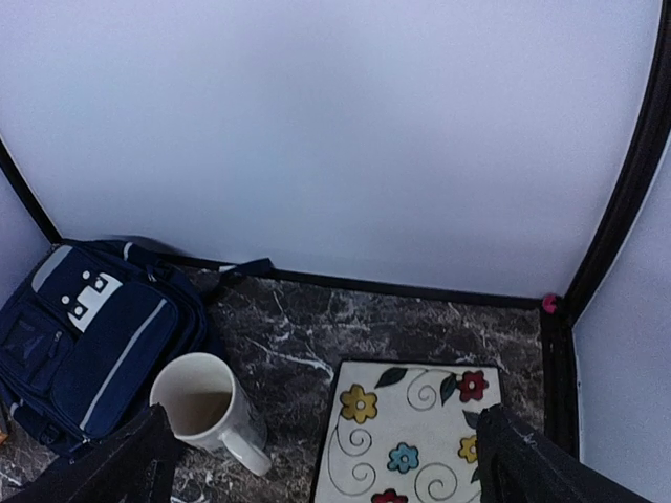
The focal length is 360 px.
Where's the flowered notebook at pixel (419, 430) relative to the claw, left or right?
Right.
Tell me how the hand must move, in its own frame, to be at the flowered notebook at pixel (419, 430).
108mm to the right, 258mm down and 185mm forward.
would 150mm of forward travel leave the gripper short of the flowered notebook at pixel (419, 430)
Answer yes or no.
Yes.
